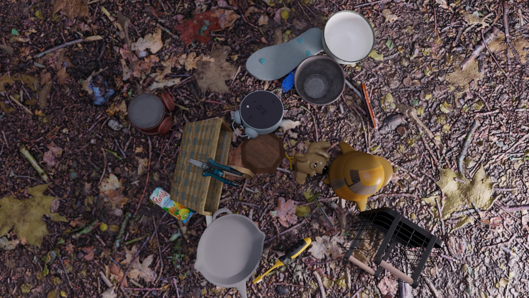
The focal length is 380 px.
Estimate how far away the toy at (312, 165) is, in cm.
105.6
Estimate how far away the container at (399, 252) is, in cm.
96.2
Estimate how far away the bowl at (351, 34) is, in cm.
109.3
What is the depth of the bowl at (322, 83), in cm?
108.7
